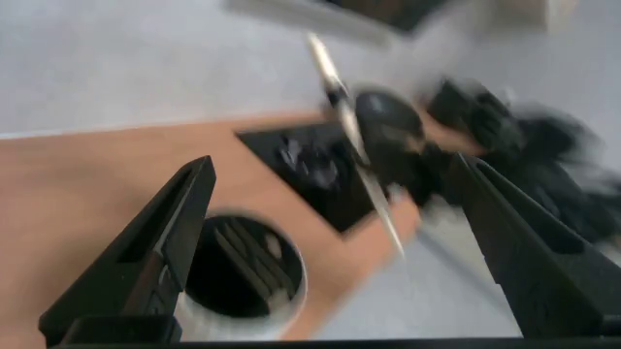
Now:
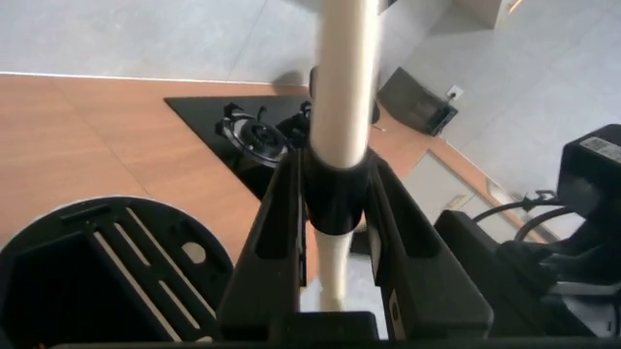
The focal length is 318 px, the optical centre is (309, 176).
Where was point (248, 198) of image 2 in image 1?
[308, 212]
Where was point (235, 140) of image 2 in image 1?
[293, 165]
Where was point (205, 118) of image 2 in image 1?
[268, 147]
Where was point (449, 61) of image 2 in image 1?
[498, 66]
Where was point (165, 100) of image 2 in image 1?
[237, 134]
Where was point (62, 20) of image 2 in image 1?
[165, 84]
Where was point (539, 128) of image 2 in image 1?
[608, 126]
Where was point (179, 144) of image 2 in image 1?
[250, 171]
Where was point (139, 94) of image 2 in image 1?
[217, 132]
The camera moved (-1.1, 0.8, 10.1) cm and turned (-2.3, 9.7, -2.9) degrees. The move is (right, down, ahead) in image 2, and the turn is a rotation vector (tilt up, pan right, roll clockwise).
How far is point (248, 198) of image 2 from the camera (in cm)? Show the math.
Same point in image 1: (308, 212)
Lens distortion: small
Without the rotation = (308, 212) rotated by (2.3, -9.7, 2.9) degrees = (252, 198)
Shift in x = 252 - 248 = 4 px, too small to triangulate
Depth ~ 56.7 cm
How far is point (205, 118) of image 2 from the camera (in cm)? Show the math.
Same point in image 1: (268, 147)
Lens distortion: small
Without the rotation = (268, 147) rotated by (2.3, -9.7, 2.9) degrees = (213, 129)
Shift in y = 129 - 118 = 11 px
Pixels from centre = 129 - 176 = -47 px
Depth = (focal length * move down - pixels from centre * move ahead) / shift = (318 * 0.8 - (-47) * 10.1) / 11 = (254.4 - (-474.7)) / 11 = 729.1 / 11 = 66.3 cm
